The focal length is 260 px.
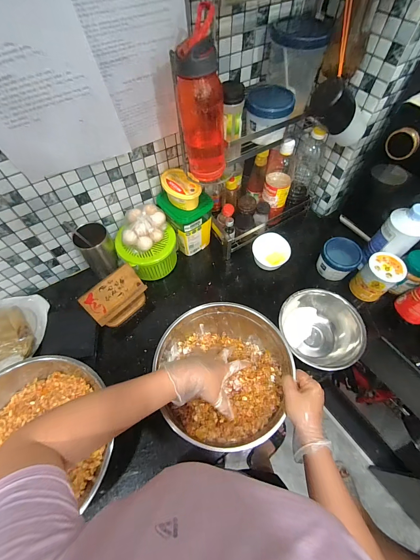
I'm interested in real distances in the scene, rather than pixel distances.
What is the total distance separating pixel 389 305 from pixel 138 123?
0.771 m

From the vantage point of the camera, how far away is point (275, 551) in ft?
0.725

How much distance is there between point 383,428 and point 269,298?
3.350 feet

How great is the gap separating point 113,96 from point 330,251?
605 millimetres

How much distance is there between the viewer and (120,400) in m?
0.357

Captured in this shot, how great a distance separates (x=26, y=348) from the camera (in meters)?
0.605

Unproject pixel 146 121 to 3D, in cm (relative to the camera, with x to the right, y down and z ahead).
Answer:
(-12.9, -32.3, 53.2)

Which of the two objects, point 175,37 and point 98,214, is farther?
point 98,214

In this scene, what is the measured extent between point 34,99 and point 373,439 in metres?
1.669

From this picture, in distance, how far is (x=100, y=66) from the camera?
0.416m

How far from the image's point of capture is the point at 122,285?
65.9 centimetres

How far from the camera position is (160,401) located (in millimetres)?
386

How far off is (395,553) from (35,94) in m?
1.545

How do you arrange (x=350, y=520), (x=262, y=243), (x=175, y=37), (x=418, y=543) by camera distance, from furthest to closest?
(x=418, y=543) > (x=262, y=243) > (x=175, y=37) > (x=350, y=520)

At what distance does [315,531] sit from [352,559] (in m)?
0.035

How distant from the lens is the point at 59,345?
2.101ft

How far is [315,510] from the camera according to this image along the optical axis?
0.295 metres

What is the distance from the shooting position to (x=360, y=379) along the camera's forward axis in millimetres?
1148

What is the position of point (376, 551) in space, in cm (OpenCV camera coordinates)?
(22.4, 36.4, 35.2)

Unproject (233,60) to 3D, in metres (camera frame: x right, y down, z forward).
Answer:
(0.051, -0.478, 0.569)

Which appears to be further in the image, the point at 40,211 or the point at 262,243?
the point at 262,243

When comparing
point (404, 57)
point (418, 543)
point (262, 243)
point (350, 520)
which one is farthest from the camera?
point (418, 543)
